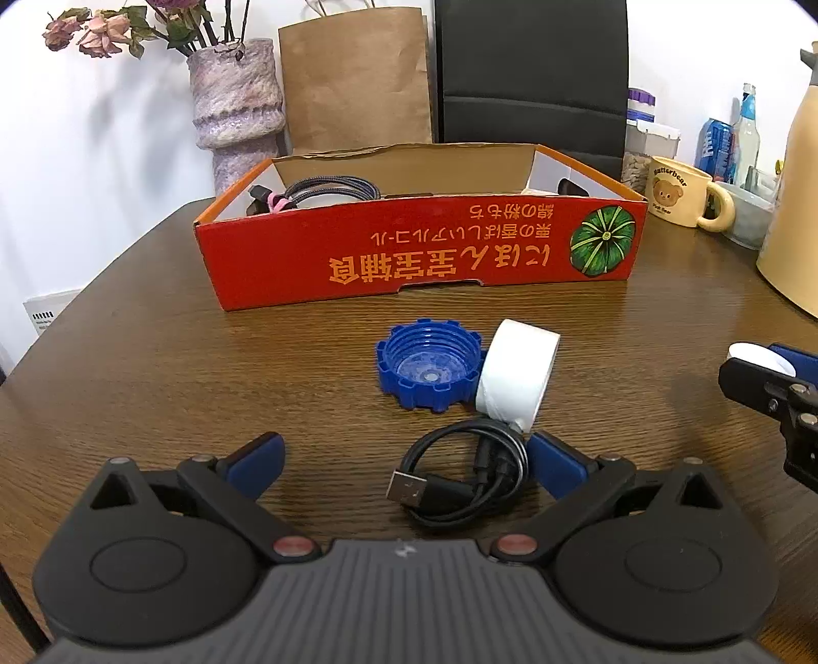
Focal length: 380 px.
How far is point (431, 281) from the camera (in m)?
0.259
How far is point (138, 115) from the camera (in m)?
0.462
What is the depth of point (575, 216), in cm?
23.3
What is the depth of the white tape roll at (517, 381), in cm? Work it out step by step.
Real span ~ 2.7 cm
Edge pixels: (483, 365), (547, 385)
Apparent span = sqrt((547 - 483)**2 + (385 - 365)**2) = 67 px
Distance from the camera = focal length * real span / apparent span = 380 * 2.7 / 67 = 15.3 cm
